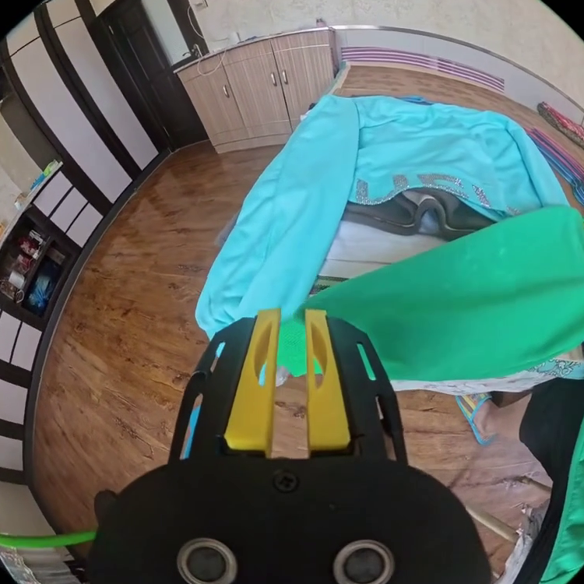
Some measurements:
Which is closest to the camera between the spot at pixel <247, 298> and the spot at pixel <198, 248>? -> spot at pixel <247, 298>
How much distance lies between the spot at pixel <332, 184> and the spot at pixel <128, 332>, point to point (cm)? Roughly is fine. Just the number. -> 135
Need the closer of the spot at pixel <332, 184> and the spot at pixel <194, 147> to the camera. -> spot at pixel <332, 184>
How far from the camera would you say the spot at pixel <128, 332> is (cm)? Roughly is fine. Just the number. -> 108
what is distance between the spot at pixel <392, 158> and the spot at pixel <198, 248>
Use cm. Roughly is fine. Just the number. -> 119
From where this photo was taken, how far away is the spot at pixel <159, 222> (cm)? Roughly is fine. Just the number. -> 153
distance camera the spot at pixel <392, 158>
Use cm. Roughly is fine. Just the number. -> 31
